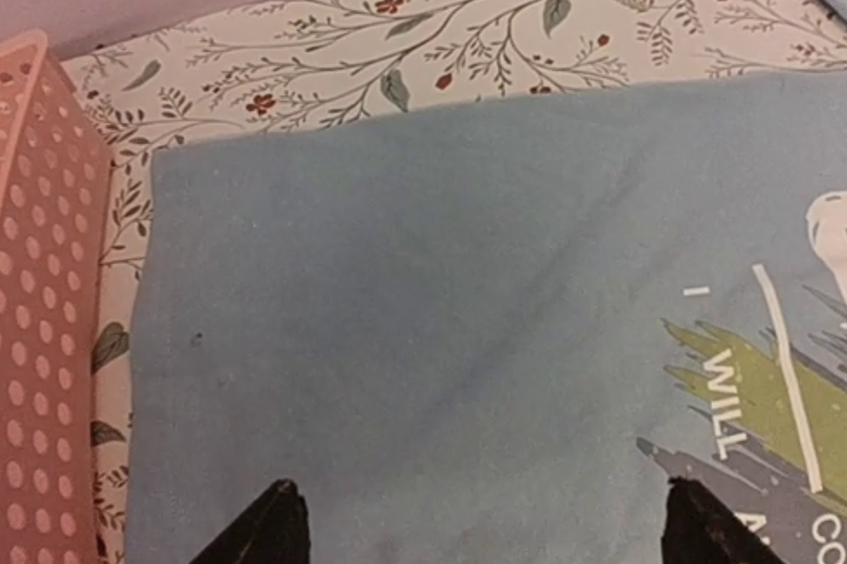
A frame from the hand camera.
If the gripper has to get away from the pink basket at (x=21, y=177), which way should it move vertically in the image, down or up? Down.
In this photo, is the gripper on the right or the left side of the pink basket at (x=21, y=177)? Right.
Looking from the pink basket at (x=21, y=177) in the image, is the T-shirt at (x=479, y=320) up or down? Down.
